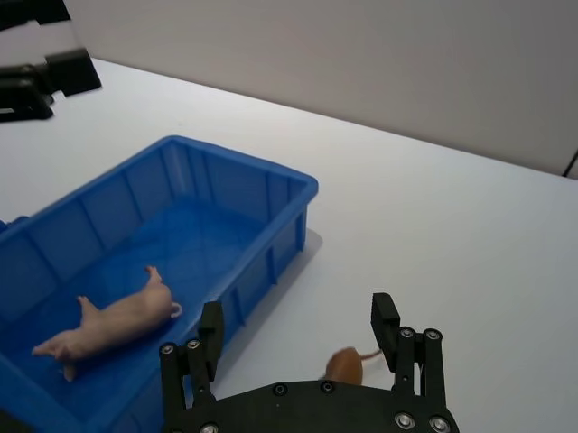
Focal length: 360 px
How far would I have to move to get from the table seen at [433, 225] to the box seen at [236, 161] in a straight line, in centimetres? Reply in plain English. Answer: The estimated distance from the box seen at [236, 161] to the table seen at [433, 225] is 21.0 centimeters.
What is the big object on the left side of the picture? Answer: A blue plastic bin
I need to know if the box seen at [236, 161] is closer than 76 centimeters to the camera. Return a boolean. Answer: True
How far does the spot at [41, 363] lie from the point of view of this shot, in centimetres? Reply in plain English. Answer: The distance between the camera and the spot at [41, 363] comes out to 25.8 centimeters.
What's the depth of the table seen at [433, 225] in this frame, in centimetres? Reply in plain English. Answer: As far as I can tell, the table seen at [433, 225] is 36.4 centimeters from the camera.
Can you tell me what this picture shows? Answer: A robot gripper is over a white surface beside a blue plastic bin with a toy pig inside, and a small brown object lies near the gripper's fingers.
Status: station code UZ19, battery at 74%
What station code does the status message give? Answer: UZ19
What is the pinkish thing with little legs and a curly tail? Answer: It is a toy pig lying on its side.
